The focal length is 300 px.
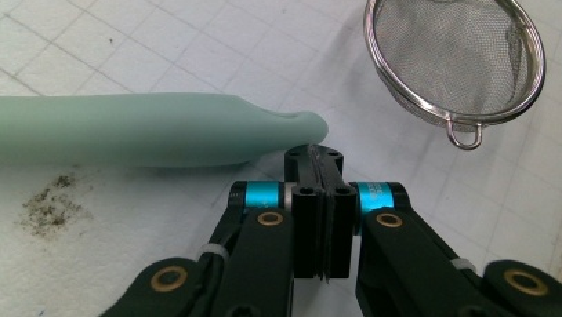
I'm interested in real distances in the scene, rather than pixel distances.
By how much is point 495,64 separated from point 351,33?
6.3 cm

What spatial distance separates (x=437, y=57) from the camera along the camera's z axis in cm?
13.5

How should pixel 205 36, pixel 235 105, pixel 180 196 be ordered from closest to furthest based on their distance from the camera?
pixel 235 105, pixel 180 196, pixel 205 36

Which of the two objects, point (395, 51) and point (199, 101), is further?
point (395, 51)

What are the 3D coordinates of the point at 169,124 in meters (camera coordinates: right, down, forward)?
(-0.035, -0.011, 0.095)

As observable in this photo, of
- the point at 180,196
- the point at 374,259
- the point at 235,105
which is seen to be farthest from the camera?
the point at 180,196

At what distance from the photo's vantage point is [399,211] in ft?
0.24

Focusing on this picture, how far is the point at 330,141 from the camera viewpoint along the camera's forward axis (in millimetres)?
119

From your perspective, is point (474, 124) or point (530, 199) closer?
point (474, 124)

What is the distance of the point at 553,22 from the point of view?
14.7 centimetres

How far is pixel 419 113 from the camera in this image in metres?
0.10

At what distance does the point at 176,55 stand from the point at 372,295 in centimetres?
11.4

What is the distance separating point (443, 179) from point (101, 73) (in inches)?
5.66

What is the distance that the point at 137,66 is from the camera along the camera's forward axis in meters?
0.12

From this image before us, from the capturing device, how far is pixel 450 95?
129mm

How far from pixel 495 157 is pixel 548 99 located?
42 millimetres

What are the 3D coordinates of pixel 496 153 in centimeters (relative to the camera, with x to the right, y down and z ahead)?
(9.0, -0.2, 12.3)

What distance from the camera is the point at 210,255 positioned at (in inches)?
2.46

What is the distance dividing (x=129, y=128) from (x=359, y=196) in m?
0.07

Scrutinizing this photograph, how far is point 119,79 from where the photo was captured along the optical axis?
120mm

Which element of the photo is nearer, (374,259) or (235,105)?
(374,259)

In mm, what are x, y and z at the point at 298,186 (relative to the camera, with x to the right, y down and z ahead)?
(4, 7, 76)

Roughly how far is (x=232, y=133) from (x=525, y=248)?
0.12 m
